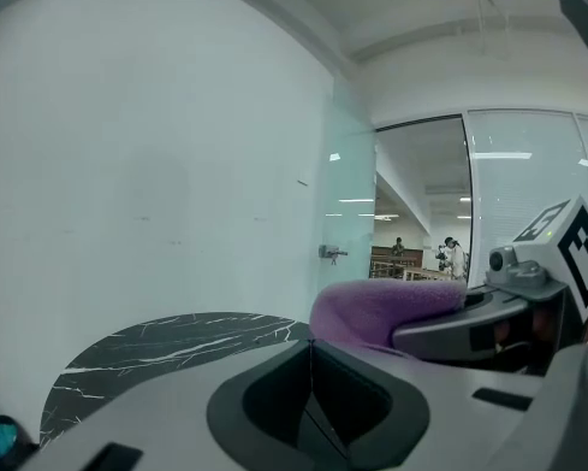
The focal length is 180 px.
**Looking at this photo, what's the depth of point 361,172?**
1.53 metres

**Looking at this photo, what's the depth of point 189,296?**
0.66 metres

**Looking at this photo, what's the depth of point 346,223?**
1.38 metres

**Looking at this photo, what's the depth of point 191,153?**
0.67 metres

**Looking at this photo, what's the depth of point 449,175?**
2.33 metres

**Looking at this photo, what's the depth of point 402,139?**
2.22 metres

